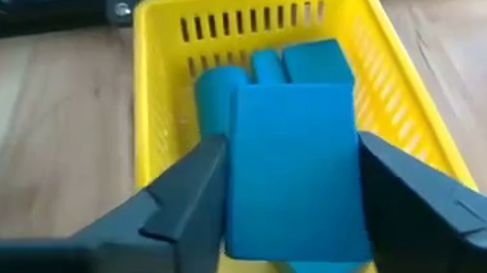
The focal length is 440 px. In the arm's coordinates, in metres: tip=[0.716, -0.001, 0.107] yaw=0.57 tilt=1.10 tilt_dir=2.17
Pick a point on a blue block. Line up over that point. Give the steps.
Blue block: at (292, 156)
Going straight down, the gripper lands at: (294, 150)
Error right in the picture ≈ -0.001 m
Error up in the picture ≈ -0.009 m
Picture right, in the arm's axes = (cos(yaw), sin(yaw)) = (cos(0.57), sin(0.57)) = (0.842, 0.540)
Picture up, in the arm's axes = (-sin(yaw), cos(yaw)) = (-0.540, 0.842)
Move = error right * picture right + error up * picture up = -0.001 * (0.842, 0.540) + (-0.009) * (-0.540, 0.842) = (0.004, -0.008) m
Goal = tip + move = (0.716, -0.001) + (0.004, -0.008) = (0.720, -0.009) m
Length of the move = sqrt(0.004^2 + (-0.008)^2) = 0.009 m
Lined up before the move (within 0.02 m)? 0.009 < 0.02, so yes
